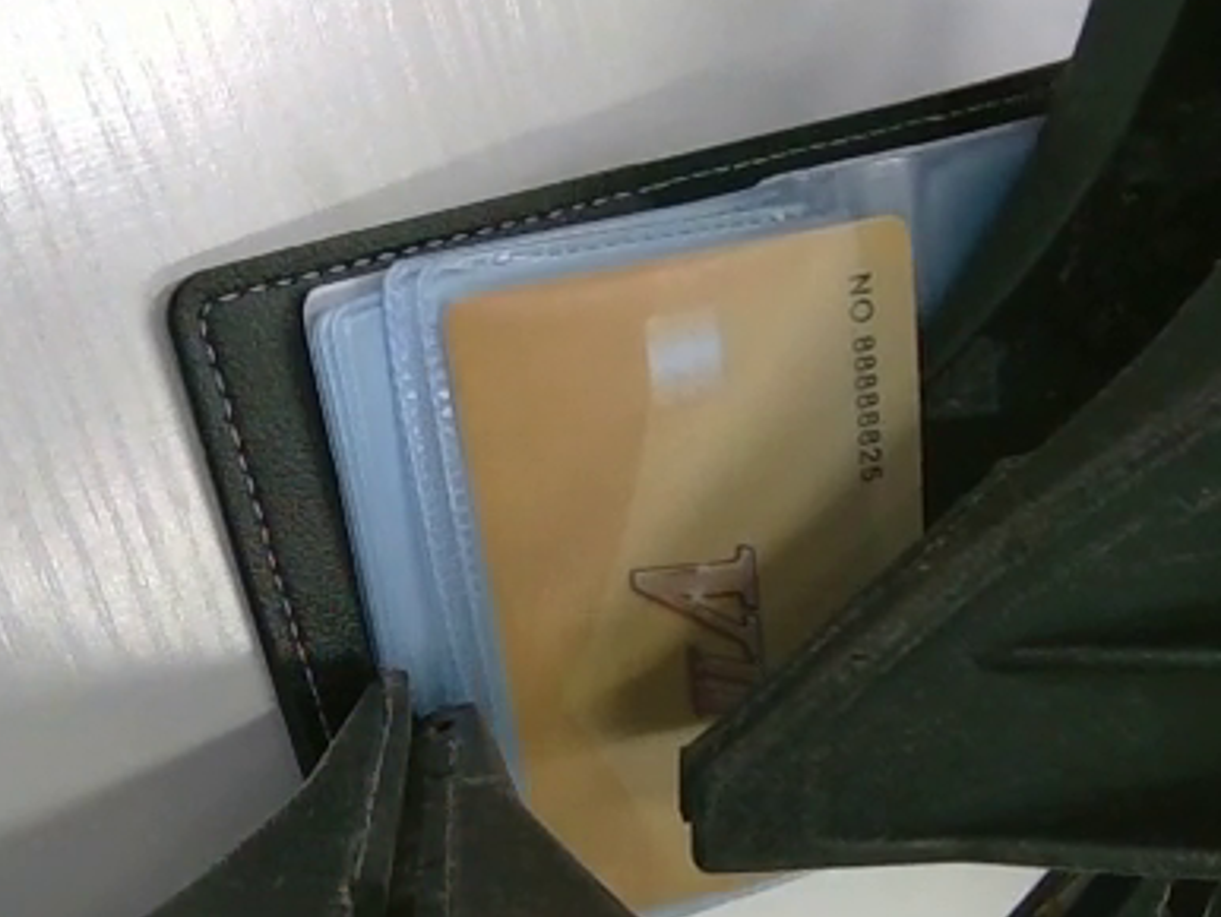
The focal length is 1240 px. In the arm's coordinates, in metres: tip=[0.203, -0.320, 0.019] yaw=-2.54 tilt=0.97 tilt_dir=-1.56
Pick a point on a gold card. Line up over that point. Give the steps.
Gold card: at (687, 428)
Going straight down, the gripper lands at: (402, 723)
Gap right in the image ≈ 0.019 m
Gap up in the image ≈ 0.037 m
Image right, in the arm's axes = (cos(yaw), sin(yaw)) = (cos(-2.54), sin(-2.54)) = (-0.824, -0.566)
Image up, in the arm's axes = (-sin(yaw), cos(yaw)) = (0.566, -0.824)
Move = gap right × image right + gap up × image up = 0.019 × (-0.824, -0.566) + 0.037 × (0.566, -0.824) = (0.005, -0.041) m
Goal = tip + move = (0.203, -0.320) + (0.005, -0.041) = (0.208, -0.361) m
Distance to move = √(0.005² + (-0.041)²) = 0.041 m
Lined up before the move (within 0.02 m)? 0.041 ≥ 0.02, so no
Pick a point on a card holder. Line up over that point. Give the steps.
Card holder: at (238, 317)
Going straight down, the gripper lands at: (402, 723)
Gap right in the image ≈ -0.023 m
Gap up in the image ≈ 0.049 m
Image right, in the arm's axes = (cos(yaw), sin(yaw)) = (cos(-2.54), sin(-2.54)) = (-0.824, -0.566)
Image up, in the arm's axes = (-sin(yaw), cos(yaw)) = (0.566, -0.824)
Move = gap right × image right + gap up × image up = -0.023 × (-0.824, -0.566) + 0.049 × (0.566, -0.824) = (0.047, -0.027) m
Goal = tip + move = (0.203, -0.320) + (0.047, -0.027) = (0.250, -0.347) m
Distance to move = √(0.047² + (-0.027)²) = 0.054 m
Lined up before the move (within 0.02 m)? 0.054 ≥ 0.02, so no
